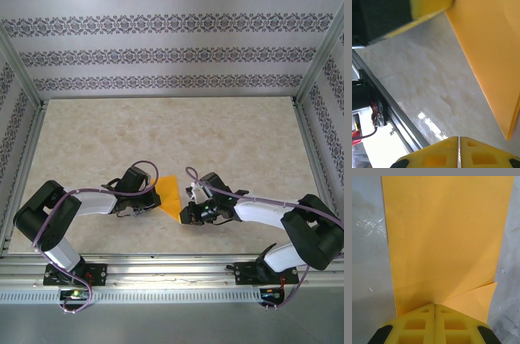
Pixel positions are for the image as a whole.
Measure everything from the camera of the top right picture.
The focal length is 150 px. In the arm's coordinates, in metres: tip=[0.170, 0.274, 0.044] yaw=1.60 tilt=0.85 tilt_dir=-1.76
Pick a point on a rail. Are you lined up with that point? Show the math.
Rail: at (400, 113)
Where the gripper would land, going straight down: (492, 124)
Gap right in the picture ≈ -0.194 m
Gap up in the picture ≈ -0.060 m (as if seen from straight overhead; perspective puts the point's pixel above the landing spot)
Picture right, in the arm's axes = (cos(yaw), sin(yaw)) = (cos(1.60), sin(1.60)) = (-0.029, 1.000)
Picture up, in the arm's axes = (-sin(yaw), cos(yaw)) = (-1.000, -0.029)
Move = gap right × picture right + gap up × picture up = -0.194 × (-0.029, 1.000) + (-0.060) × (-1.000, -0.029) = (0.066, -0.192) m
Target = tip + move = (0.170, 0.274) + (0.066, -0.192) = (0.236, 0.082) m
Length of the move = √(0.066² + (-0.192)²) = 0.203 m
Lined up (within 0.02 m)? 0.203 ≥ 0.02, so no
